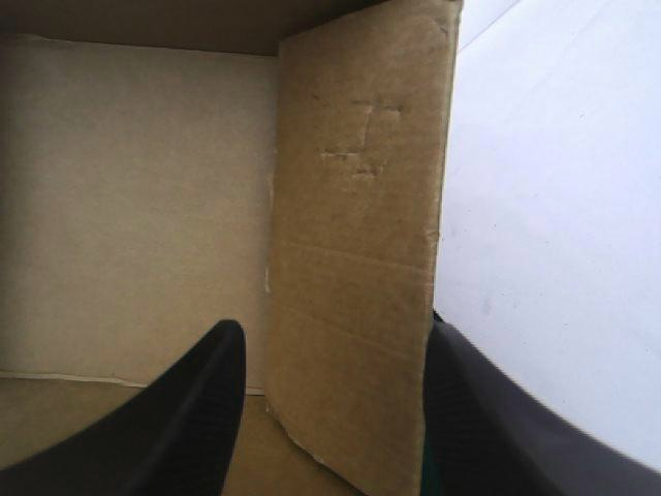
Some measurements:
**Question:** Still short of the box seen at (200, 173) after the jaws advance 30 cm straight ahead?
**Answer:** no

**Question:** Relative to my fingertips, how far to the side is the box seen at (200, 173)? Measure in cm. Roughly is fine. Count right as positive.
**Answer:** -7

